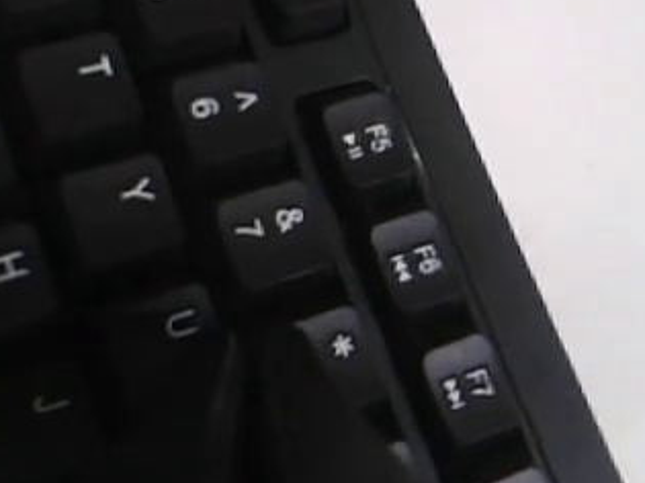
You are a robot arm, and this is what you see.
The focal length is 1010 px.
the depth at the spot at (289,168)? approx. 147 millimeters
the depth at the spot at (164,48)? approx. 143 millimeters
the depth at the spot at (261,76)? approx. 146 millimeters
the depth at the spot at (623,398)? approx. 185 millimeters
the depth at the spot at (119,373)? approx. 129 millimeters
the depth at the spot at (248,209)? approx. 140 millimeters
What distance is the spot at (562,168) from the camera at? approx. 192 millimeters
